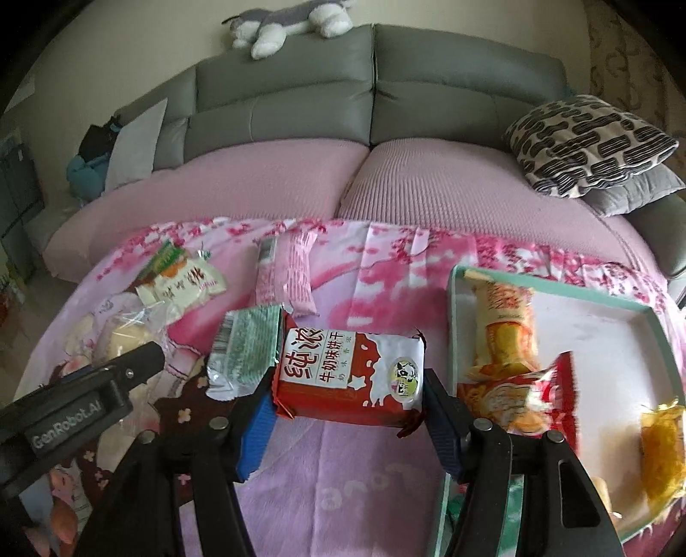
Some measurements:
### Which has the larger distance to the camera, pixel (397, 462) or pixel (452, 133)?
pixel (452, 133)

### Guess how far pixel (163, 309) is from the lens.
0.201m

### Looking at this photo, what's the depth of pixel (500, 115)?
0.574m

